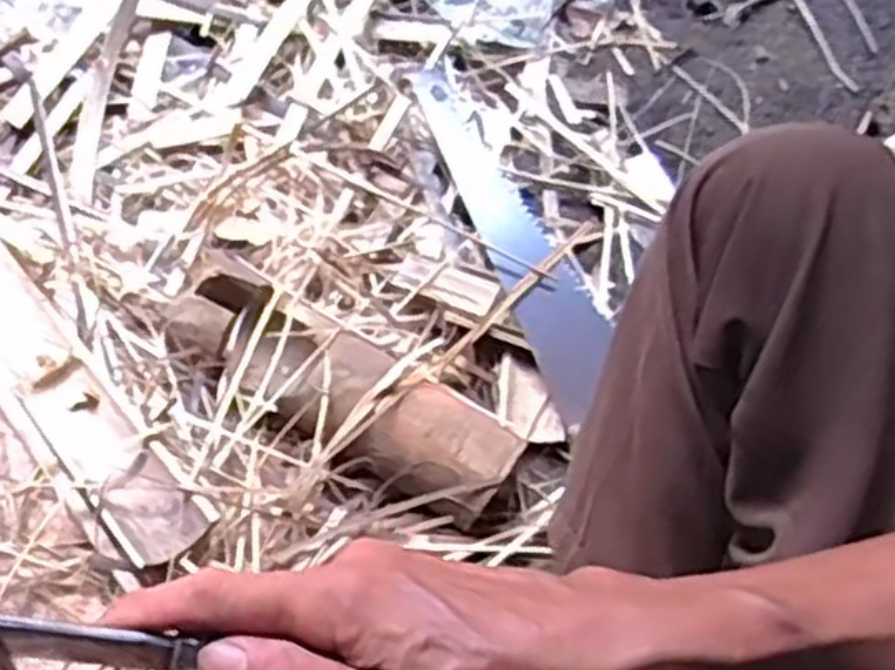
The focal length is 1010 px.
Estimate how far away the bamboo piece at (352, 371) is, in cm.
77.5
